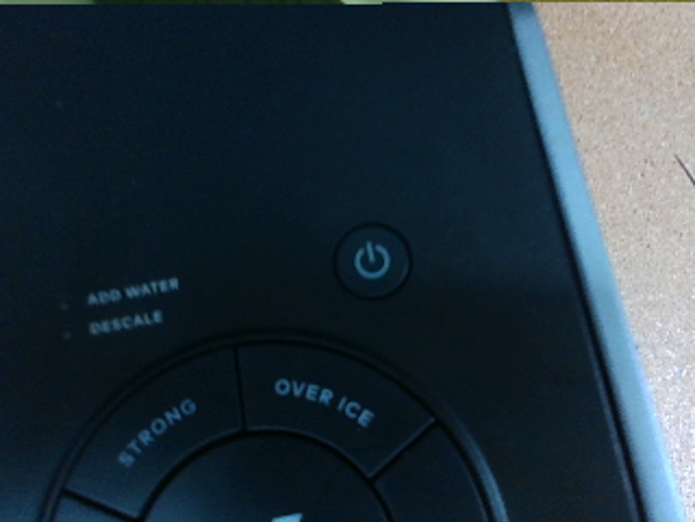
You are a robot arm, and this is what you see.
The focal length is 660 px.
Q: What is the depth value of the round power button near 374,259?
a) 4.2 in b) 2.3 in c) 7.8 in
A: a
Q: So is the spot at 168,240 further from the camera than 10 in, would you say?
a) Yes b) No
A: b
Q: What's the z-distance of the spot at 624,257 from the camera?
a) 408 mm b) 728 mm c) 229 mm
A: a
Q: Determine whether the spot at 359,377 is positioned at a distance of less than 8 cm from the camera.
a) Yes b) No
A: b
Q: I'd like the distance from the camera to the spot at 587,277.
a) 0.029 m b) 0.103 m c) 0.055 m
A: b
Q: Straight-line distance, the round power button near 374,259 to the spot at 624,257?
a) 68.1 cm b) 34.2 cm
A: b
